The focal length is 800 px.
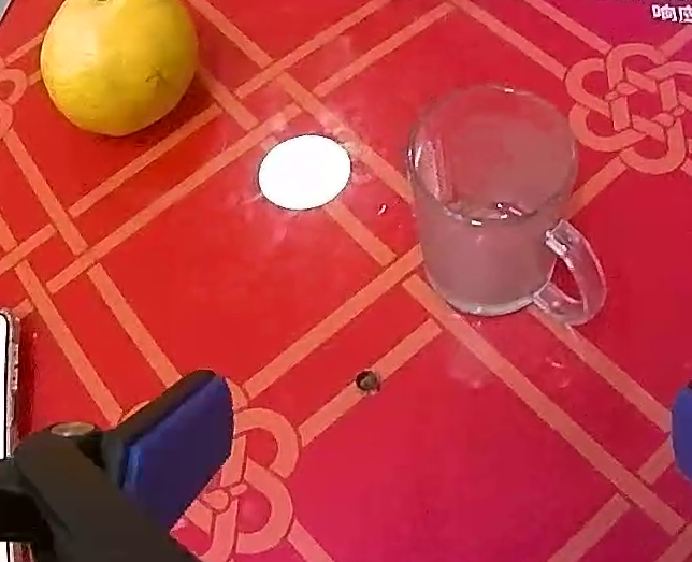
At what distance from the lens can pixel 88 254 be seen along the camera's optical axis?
0.436 metres

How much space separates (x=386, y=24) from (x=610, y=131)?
159 millimetres

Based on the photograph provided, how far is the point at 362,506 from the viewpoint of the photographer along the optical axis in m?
0.354

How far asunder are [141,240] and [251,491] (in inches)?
6.10

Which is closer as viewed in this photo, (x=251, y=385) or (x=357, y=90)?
(x=251, y=385)

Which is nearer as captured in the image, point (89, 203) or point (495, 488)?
point (495, 488)

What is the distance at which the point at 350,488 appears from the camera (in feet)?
1.177

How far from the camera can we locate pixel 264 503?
1.183 feet

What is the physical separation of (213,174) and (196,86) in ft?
0.233

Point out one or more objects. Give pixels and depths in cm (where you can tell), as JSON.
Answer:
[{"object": "red table", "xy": [508, 466], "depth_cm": 35.3}, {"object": "orange", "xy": [118, 53], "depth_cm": 41.6}, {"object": "glass mug", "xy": [498, 203]}]

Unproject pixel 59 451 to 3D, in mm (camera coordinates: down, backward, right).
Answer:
(22, -97, -37)

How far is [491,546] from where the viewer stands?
0.338 metres

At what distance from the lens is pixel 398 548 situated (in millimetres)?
343

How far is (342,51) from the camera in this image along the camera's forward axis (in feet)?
1.582

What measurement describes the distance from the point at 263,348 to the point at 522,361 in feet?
0.413

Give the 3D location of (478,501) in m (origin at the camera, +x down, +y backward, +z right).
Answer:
(0.100, -0.349, 0.057)

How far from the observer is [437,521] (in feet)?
1.138

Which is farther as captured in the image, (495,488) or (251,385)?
(251,385)
